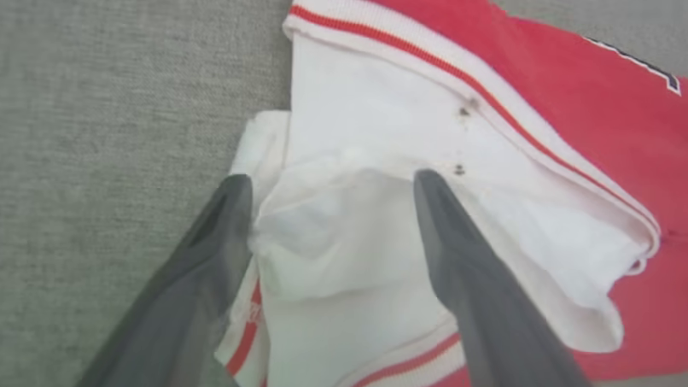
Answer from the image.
What is the depth value of the spot at (520, 47)? A rough figure will do. Roughly 7 inches.
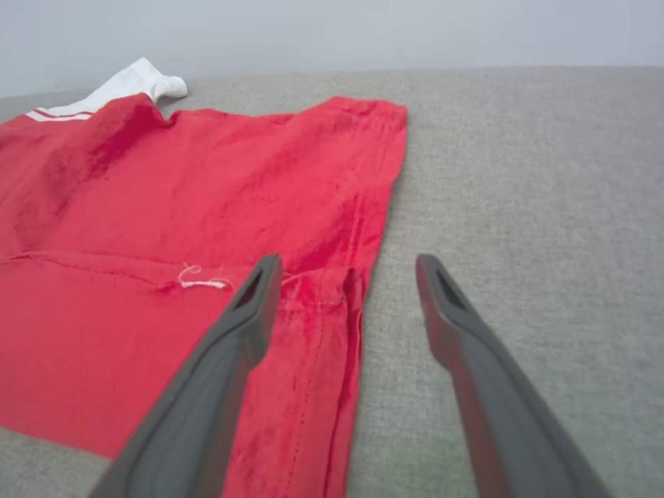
What is the depth value of the spot at (50, 395)? A rough figure will do. Roughly 6 inches.
